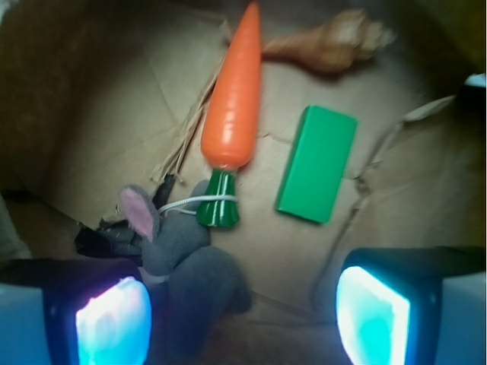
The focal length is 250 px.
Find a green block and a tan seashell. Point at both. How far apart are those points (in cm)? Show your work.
Green block: at (317, 163), depth ≈ 13.8 cm
Tan seashell: at (327, 45), depth ≈ 13.5 cm
Offset across the image ≈ 6.6 cm
Depth offset = 13.8 - 13.5 = 0.3 cm
Total distance = √(offset across the image² + depth offset²) = √(6.6² + 0.3²) = 6.6 cm
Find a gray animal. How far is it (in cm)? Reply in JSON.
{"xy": [186, 262], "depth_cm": 12.0}
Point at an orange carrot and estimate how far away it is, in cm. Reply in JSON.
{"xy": [234, 94], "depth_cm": 13.3}
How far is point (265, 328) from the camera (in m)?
0.150
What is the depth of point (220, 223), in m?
0.131
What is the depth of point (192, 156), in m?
0.155
